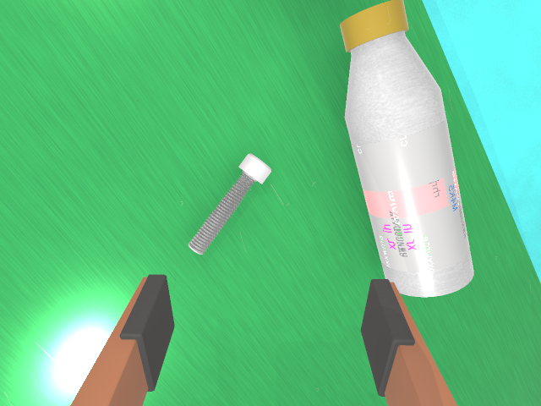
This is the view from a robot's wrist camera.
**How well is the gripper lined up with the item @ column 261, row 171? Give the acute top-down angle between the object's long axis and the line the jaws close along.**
approximately 54 degrees

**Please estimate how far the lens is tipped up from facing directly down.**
approximately 16 degrees

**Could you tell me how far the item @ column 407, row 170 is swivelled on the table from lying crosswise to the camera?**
approximately 72 degrees

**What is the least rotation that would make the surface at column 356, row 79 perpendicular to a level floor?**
approximately 11 degrees

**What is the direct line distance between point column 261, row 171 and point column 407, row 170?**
approximately 0.071 m

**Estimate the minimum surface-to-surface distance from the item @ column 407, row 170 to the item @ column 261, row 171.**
approximately 0.044 m

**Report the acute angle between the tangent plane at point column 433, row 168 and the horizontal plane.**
approximately 1 degree

